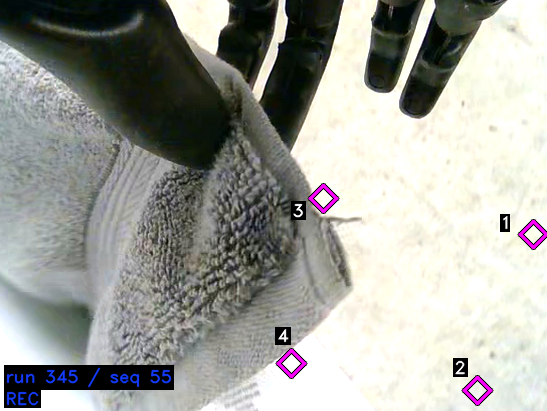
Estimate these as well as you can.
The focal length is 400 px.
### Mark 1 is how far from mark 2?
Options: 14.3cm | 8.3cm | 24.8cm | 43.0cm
24.8cm

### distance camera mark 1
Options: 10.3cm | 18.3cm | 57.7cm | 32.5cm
57.7cm

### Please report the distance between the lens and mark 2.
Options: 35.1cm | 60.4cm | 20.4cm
60.4cm

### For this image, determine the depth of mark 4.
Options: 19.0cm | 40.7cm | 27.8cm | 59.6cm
59.6cm

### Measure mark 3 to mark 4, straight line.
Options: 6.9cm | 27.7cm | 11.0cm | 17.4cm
27.7cm

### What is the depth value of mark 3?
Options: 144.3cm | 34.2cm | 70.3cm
70.3cm

